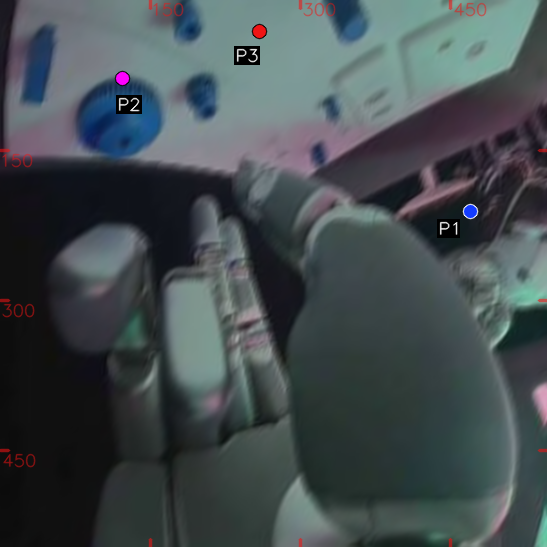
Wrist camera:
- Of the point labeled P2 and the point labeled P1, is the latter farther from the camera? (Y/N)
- Y
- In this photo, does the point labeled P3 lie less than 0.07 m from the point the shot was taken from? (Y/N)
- N
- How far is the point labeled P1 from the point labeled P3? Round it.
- About 2.31 m.
